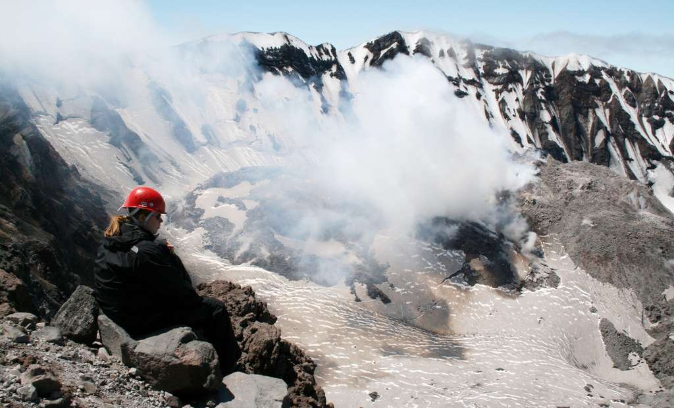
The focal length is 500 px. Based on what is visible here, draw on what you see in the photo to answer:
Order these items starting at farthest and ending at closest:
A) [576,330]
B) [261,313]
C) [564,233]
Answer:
[564,233], [576,330], [261,313]

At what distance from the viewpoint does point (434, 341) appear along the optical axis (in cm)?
1546

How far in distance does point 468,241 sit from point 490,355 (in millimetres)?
6625

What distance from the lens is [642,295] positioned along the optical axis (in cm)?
2003

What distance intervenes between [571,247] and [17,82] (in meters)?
33.1

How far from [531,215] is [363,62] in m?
43.5

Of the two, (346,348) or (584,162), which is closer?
(346,348)

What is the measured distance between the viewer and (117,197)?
2539 cm

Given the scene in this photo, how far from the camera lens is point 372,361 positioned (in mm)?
13492

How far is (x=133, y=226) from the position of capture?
5113 millimetres

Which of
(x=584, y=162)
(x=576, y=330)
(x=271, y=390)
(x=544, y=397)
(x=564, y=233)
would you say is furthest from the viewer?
(x=584, y=162)

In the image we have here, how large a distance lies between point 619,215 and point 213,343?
75.5ft

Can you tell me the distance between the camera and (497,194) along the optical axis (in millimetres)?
25703

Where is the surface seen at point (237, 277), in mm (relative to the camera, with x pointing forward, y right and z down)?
(17312, -3486, 2566)

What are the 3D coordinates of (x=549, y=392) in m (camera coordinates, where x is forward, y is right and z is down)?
(12.71, 5.47, 4.84)

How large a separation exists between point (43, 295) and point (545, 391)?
11740 millimetres

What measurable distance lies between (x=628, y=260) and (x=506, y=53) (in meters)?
56.3

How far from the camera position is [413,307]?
17.5 m

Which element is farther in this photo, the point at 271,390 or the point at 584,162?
the point at 584,162

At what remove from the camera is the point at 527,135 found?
65.6m

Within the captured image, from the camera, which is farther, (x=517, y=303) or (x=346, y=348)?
(x=517, y=303)

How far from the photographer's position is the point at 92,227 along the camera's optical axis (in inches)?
711

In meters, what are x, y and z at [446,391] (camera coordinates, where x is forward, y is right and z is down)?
(12.16, 2.69, 4.62)
